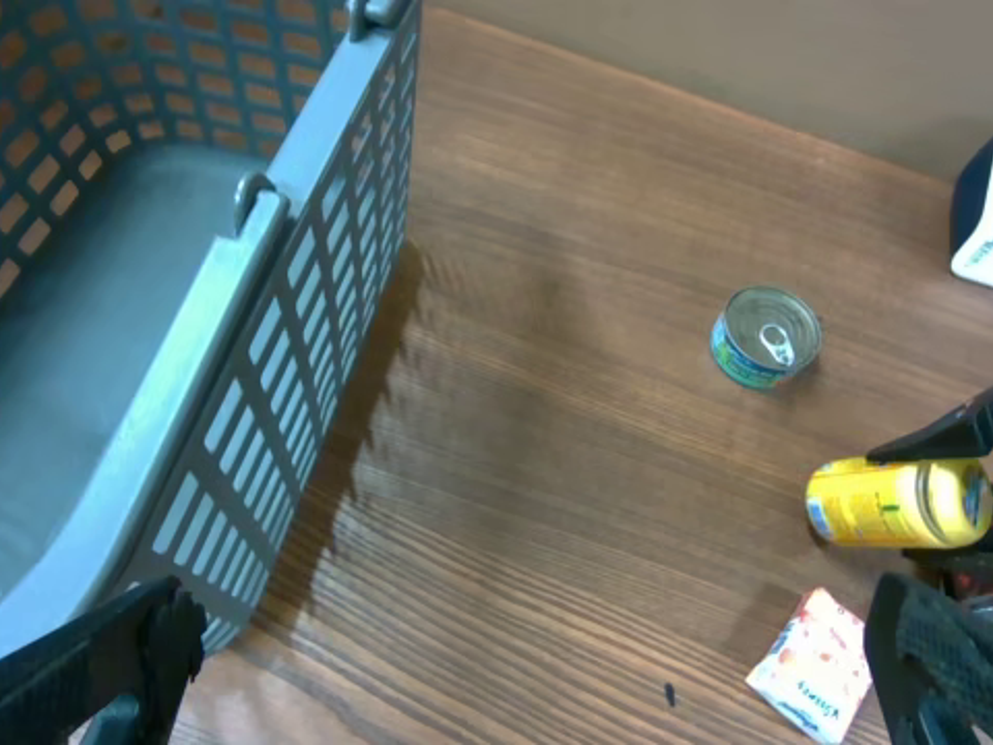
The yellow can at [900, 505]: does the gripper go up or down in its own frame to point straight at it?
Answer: Move down.
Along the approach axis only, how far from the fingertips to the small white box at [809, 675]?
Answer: Roughly 19.7 cm ahead of the tips.
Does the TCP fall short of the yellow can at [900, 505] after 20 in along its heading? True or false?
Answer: false
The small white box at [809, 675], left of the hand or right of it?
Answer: I'd say right.
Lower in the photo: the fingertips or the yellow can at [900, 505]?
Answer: In the photo, the fingertips appear lower than the yellow can at [900, 505].
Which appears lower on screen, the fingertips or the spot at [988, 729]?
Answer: In the picture, the spot at [988, 729] appears lower than the fingertips.
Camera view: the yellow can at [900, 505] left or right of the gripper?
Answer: The yellow can at [900, 505]? right.
